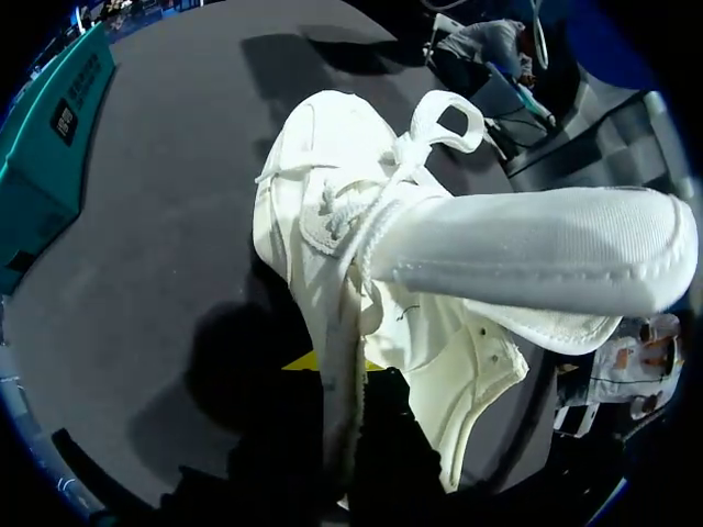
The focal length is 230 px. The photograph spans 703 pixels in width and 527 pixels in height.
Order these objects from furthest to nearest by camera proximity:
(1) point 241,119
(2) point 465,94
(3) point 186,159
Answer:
1. (2) point 465,94
2. (1) point 241,119
3. (3) point 186,159

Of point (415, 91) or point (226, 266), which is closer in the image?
point (226, 266)

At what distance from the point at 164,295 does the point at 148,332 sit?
0.038 m

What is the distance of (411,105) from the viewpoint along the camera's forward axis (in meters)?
0.278

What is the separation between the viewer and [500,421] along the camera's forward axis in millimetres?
230

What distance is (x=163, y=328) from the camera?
148mm

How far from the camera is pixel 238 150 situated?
7.67 inches

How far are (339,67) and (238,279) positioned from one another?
0.327 meters

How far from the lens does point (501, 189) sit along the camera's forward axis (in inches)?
11.96

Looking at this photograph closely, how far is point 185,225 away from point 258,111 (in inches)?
5.89

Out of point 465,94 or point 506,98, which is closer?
point 506,98

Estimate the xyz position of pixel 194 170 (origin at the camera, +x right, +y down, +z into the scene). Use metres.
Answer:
(-0.144, -0.089, 0.179)

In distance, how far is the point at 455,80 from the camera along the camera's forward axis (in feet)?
2.973

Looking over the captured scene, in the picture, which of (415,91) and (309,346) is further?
(415,91)

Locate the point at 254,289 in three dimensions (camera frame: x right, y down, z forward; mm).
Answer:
(-73, 22, 180)

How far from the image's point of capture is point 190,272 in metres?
0.165

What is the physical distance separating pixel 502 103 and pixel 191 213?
1224 mm

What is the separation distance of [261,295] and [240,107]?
0.213 m

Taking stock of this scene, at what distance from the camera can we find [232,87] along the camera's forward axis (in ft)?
0.671

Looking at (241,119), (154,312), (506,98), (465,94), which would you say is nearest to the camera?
(154,312)

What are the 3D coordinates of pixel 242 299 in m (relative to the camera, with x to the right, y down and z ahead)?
(-0.083, 0.030, 0.175)

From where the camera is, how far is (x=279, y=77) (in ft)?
0.739

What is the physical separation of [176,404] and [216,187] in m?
0.204
